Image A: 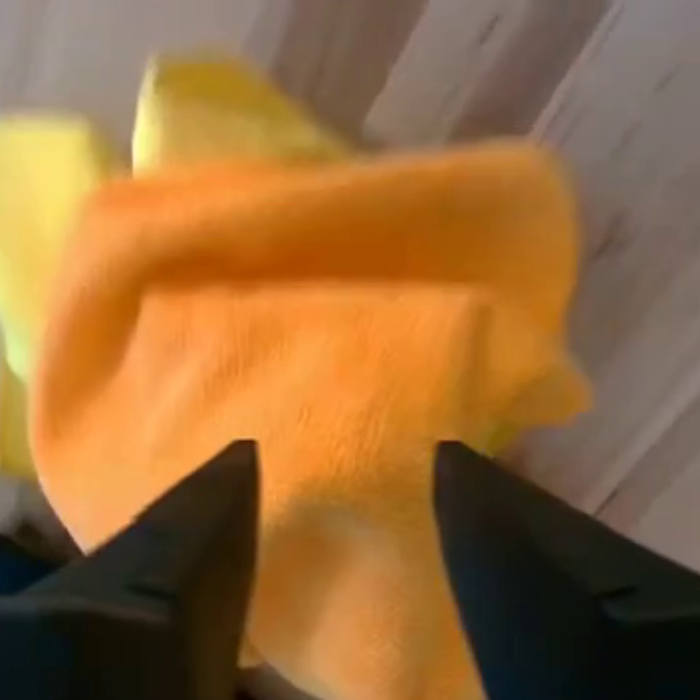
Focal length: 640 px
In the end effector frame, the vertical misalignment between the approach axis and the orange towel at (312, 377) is 0.6 cm up.
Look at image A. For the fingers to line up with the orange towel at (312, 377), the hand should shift 0.7 cm to the left.
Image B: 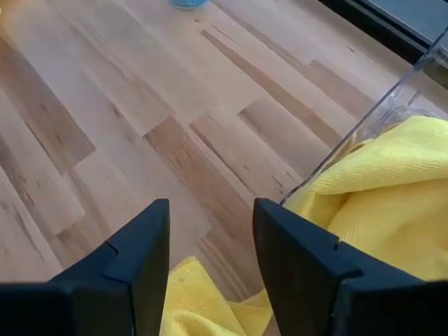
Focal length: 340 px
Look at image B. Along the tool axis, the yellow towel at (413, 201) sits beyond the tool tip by 9.5 cm.
